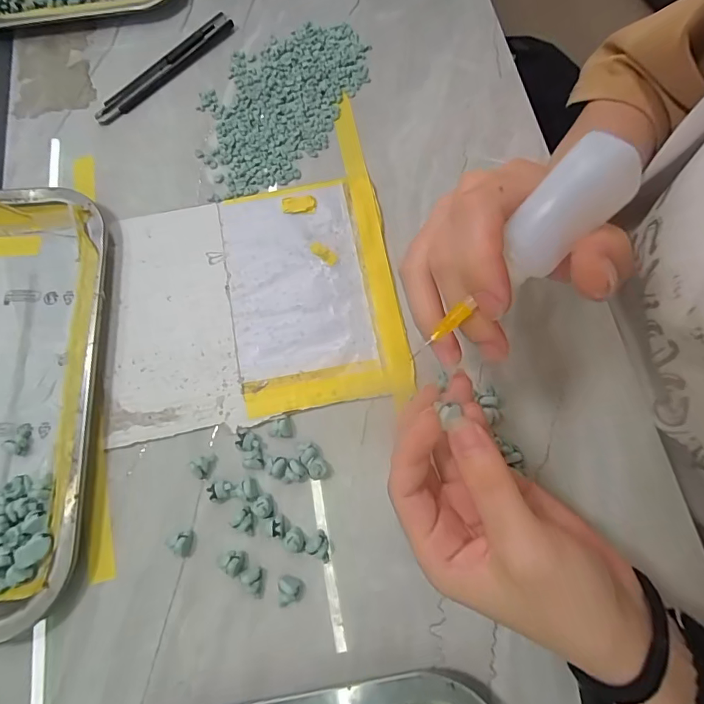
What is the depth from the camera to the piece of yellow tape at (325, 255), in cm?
30.2
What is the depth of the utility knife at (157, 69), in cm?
35.7
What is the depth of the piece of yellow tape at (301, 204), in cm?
31.5
